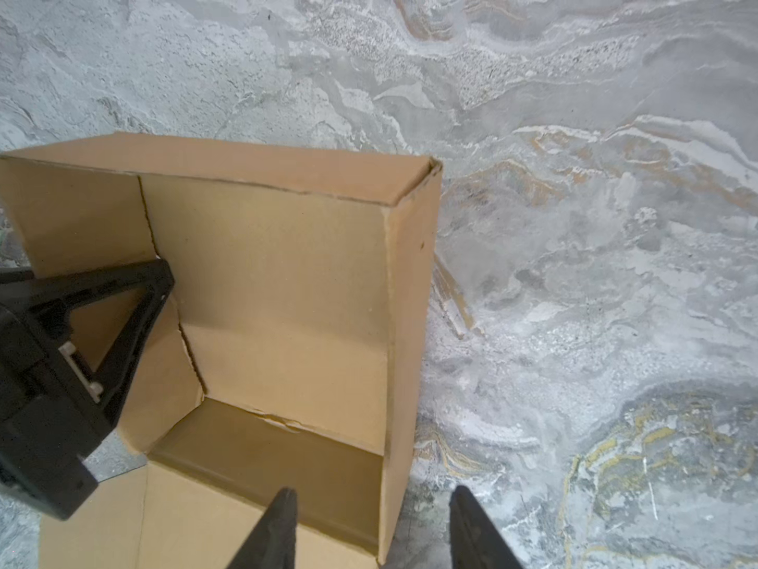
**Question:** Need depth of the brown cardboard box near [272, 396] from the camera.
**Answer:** 21 cm

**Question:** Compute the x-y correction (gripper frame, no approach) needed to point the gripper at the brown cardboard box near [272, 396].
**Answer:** left by 6 cm / down by 5 cm

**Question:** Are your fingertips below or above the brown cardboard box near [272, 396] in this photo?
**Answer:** below

